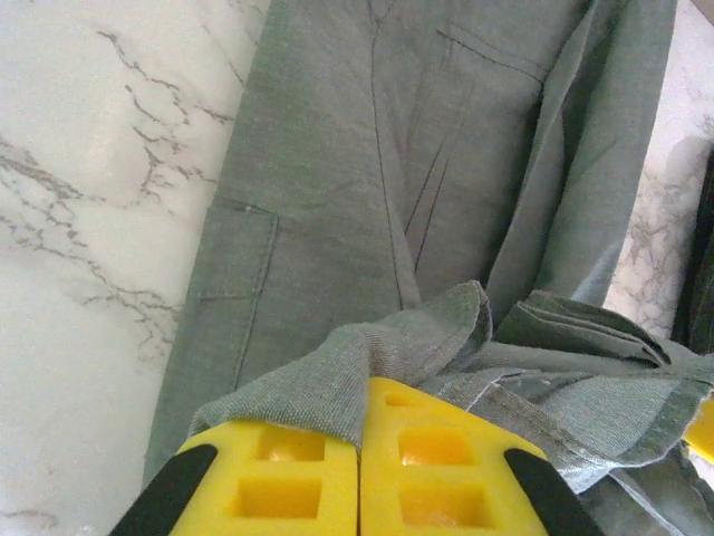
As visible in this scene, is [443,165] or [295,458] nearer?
[295,458]

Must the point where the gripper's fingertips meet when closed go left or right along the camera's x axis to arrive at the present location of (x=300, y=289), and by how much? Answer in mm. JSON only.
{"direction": "left", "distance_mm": 22}

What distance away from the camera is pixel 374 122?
17.8 centimetres

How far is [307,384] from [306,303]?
0.090 m

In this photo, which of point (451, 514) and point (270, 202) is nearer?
point (451, 514)

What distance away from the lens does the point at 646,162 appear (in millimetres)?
306

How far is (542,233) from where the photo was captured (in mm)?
227

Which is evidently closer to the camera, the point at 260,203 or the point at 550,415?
the point at 550,415

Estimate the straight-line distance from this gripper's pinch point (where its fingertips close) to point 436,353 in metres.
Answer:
0.023

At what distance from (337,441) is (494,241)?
193 millimetres

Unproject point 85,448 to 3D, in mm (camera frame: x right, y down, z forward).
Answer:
(-95, 64, 152)

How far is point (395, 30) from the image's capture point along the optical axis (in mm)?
194

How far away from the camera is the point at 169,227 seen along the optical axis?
0.517 feet

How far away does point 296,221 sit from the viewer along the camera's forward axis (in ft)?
0.533

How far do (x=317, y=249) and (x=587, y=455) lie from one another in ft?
0.352

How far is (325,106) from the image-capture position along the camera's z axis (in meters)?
0.165

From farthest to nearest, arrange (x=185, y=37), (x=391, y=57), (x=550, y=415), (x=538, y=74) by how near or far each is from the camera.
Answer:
(x=538, y=74)
(x=391, y=57)
(x=185, y=37)
(x=550, y=415)

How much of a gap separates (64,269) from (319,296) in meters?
0.087

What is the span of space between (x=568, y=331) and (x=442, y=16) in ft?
0.506

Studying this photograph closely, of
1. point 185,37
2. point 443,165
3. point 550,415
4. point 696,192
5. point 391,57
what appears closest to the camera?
point 550,415

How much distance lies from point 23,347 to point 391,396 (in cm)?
12.8

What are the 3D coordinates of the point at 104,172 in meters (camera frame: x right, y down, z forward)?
(-0.084, -0.031, 0.146)

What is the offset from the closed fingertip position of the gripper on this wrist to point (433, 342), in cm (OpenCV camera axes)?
(1.8, -1.1, 1.2)

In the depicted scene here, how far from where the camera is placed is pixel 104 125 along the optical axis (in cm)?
14.4

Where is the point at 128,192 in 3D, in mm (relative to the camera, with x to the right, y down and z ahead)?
(-78, -25, 150)

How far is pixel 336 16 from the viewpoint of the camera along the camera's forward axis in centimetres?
17.6

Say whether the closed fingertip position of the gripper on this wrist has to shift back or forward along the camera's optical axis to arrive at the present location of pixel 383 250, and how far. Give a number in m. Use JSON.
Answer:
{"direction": "forward", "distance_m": 0.075}
